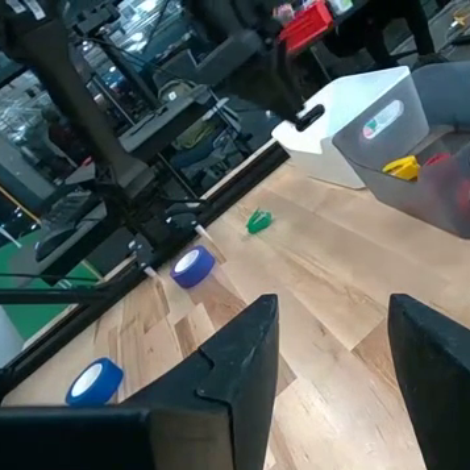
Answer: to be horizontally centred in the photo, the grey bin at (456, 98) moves left.
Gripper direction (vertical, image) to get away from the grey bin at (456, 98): down.
